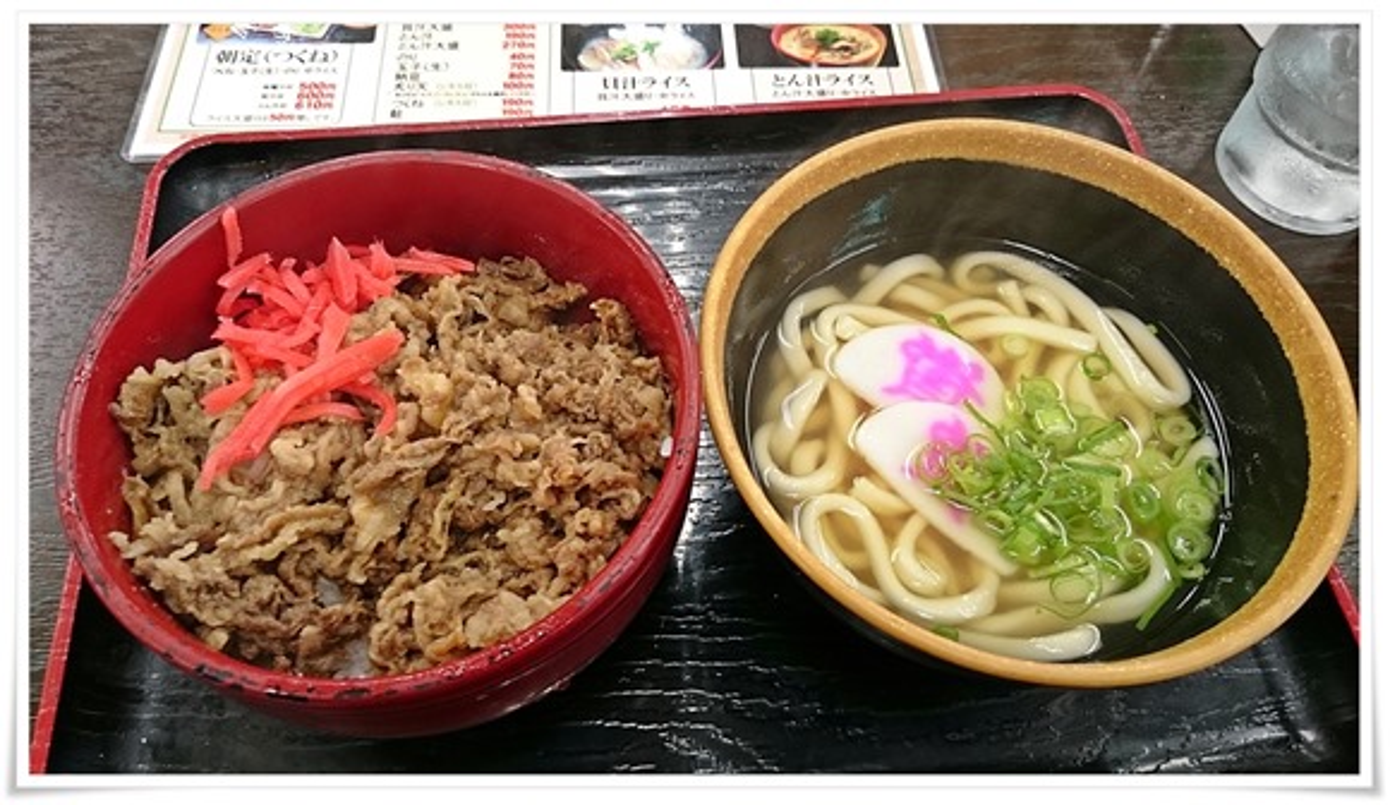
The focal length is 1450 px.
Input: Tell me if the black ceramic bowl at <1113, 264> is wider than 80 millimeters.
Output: yes
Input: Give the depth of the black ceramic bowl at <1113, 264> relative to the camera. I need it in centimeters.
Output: 40.5 centimeters
